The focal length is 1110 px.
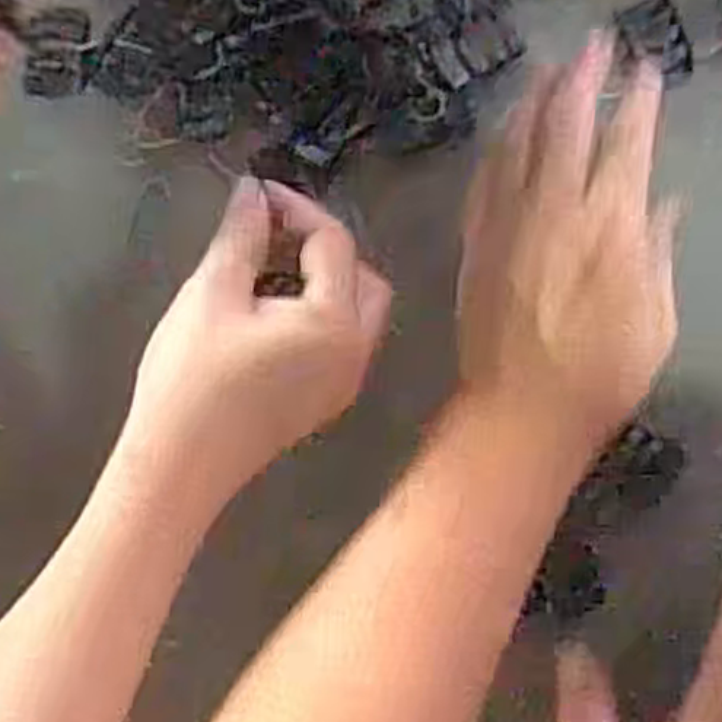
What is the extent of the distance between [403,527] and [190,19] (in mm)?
250

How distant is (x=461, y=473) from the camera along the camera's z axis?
1.194ft

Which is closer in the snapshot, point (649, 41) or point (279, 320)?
point (279, 320)

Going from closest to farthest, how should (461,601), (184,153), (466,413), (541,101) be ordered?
(461,601) → (466,413) → (541,101) → (184,153)

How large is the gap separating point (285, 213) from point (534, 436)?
0.390ft

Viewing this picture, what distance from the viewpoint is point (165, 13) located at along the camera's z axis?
0.479m

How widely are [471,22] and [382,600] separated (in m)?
0.262

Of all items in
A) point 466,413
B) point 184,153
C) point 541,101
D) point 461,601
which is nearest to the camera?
point 461,601

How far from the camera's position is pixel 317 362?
1.235 feet

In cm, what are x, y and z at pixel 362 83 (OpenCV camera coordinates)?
(0.0, -11.7, 47.4)

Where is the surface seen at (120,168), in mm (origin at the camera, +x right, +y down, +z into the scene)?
(-103, -82, 473)

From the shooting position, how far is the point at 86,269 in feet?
1.552

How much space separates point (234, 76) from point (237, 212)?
0.108m

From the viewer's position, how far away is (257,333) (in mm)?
365

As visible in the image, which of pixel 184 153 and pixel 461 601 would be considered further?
pixel 184 153

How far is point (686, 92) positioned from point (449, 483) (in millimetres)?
222

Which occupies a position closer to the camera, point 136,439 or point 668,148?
point 136,439

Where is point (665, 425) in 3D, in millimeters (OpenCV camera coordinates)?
(124, 26, 451)

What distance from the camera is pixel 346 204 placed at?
0.465m

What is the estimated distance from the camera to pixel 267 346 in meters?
0.365

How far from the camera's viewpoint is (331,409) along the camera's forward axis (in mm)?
389

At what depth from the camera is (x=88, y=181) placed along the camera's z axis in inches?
18.60

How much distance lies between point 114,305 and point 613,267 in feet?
0.695
